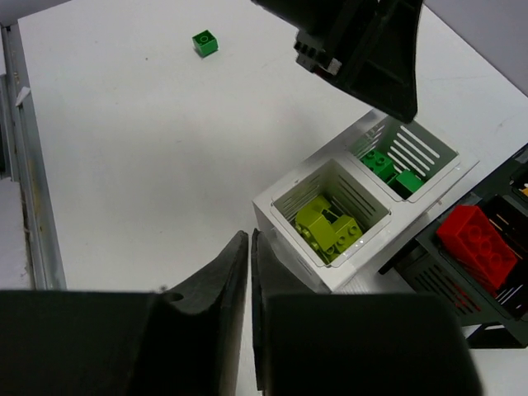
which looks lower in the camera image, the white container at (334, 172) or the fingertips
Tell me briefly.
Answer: In the camera image, the fingertips appear lower than the white container at (334, 172).
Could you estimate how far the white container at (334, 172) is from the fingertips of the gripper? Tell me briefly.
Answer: 19.5 cm from the fingertips.
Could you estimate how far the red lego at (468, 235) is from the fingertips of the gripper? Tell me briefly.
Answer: 19.0 cm from the fingertips.
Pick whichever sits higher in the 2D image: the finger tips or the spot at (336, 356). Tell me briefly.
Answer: The finger tips are higher in the 2D image.
